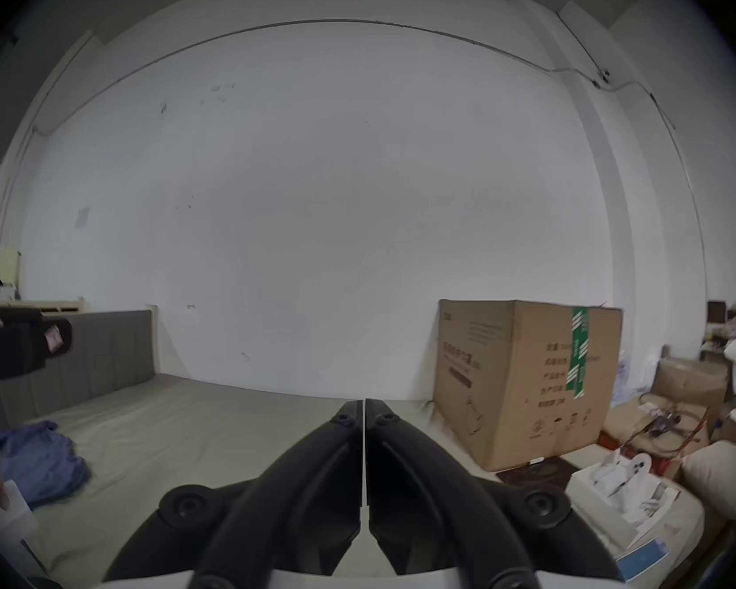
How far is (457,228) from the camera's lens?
1.17 meters

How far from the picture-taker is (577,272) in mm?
1209

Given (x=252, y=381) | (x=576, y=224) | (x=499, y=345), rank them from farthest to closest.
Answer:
(x=576, y=224), (x=252, y=381), (x=499, y=345)

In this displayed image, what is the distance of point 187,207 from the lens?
43.00 inches

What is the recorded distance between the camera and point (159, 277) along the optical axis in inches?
42.22

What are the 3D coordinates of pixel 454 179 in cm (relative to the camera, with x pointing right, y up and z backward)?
(45.5, 59.9, -117.7)

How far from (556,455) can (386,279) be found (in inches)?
38.93

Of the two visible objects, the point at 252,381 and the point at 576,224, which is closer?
the point at 252,381

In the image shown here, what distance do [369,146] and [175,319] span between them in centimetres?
137.1

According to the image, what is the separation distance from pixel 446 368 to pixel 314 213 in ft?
3.03

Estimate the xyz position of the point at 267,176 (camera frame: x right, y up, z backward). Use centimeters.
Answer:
(-51.1, 60.4, -112.4)

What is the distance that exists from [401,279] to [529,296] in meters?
0.73

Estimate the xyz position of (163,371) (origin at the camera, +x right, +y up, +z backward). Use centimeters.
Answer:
(-115.3, -43.0, -105.7)

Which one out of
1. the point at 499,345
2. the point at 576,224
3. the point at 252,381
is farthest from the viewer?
the point at 576,224

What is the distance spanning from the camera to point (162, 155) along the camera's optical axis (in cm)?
108.2

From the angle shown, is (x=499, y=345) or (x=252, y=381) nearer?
(x=499, y=345)

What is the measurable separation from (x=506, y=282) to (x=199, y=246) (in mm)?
1604

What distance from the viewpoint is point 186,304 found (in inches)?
42.60

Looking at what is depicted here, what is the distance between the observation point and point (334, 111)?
115.6cm

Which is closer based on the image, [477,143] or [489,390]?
[489,390]

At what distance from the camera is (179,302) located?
1.08m

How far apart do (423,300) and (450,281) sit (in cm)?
16.0

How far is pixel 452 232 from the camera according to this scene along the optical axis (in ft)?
3.84
